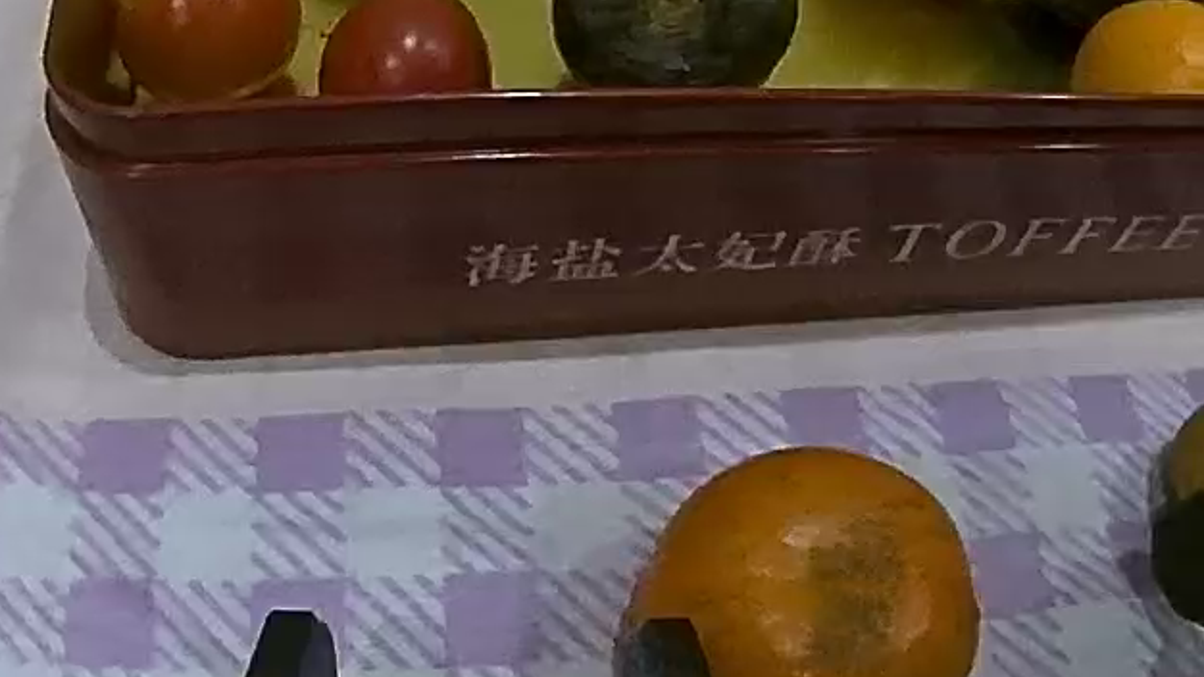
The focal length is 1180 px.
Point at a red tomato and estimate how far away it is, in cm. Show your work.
Position in the image: (406, 41)
Edges: (328, 40), (481, 35)
Apparent size = sqrt((481 - 328)^2 + (40 - 35)^2) = 153 px
Actual size: about 2.4 cm
Distance = focal length * actual size / apparent size = 1180 * 2.4 / 153 = 18.5 cm
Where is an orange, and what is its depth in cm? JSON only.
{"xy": [824, 587], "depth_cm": 12.4}
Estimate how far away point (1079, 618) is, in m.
0.153
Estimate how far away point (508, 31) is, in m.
0.211
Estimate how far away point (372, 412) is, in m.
0.169
